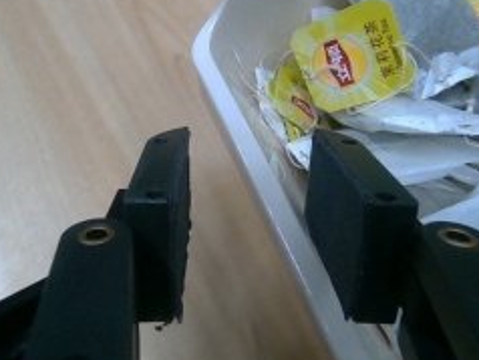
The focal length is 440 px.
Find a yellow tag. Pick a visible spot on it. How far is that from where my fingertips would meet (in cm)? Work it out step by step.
Where the fingertips would meet: at (241, 171), depth ≈ 11.2 cm
Yellow tag: at (347, 51), depth ≈ 13.8 cm
Forward = object depth - fingertip depth = 13.8 - 11.2 = 2.6 cm
Right of the fingertips ≈ 3.6 cm
Down from the fingertips ≈ -3.7 cm
Straight-line distance = √(forward² + right² + down²) = √(2.6² + 3.6² + (-3.7)²) = 5.8 cm
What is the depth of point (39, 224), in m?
0.165
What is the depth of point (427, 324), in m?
0.067
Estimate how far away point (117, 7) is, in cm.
23.7
